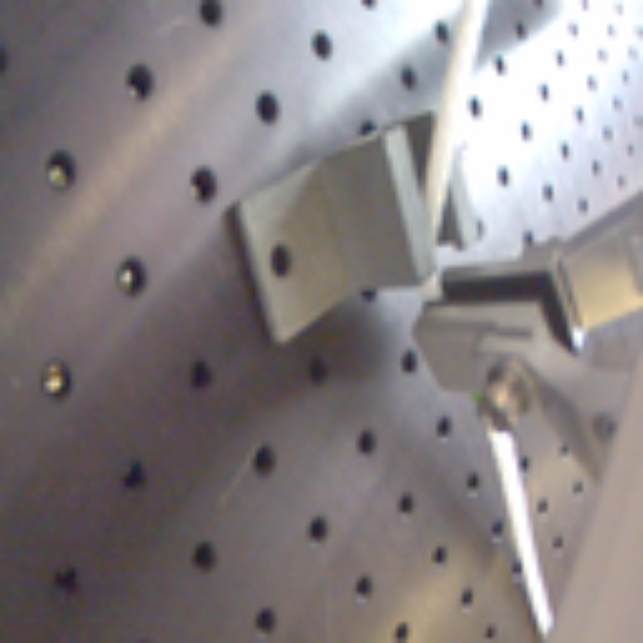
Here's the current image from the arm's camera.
- Between the point at (22, 550) and the point at (555, 47), how much farther out is the latter?
- Just about 4.8 inches.
- how far away is the point at (168, 394) from the camera in this shot
- Roughly 4.8 inches.
- How far back from the lens is the point at (72, 499)?
- Around 4.2 inches.
- what depth is the point at (158, 474) at
- That's 4.7 inches.
- How far apart, point to point, are the point at (168, 394) and the point at (148, 158)?
- Approximately 1.7 inches.
- Report the depth value at the point at (148, 158).
- That's 4.6 inches.
- In this picture, how far from the camera is the point at (62, 248)?
- Depth: 4.2 inches.
